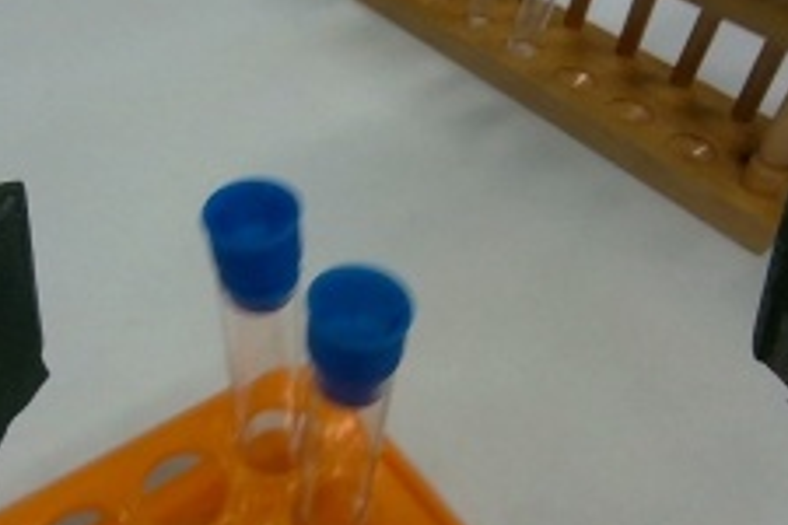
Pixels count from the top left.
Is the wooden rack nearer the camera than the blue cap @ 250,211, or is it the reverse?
The blue cap.

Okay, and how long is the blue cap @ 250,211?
0.9 inches.

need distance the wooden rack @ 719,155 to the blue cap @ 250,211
9.9 inches.

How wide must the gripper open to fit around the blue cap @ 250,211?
0.6 inches.

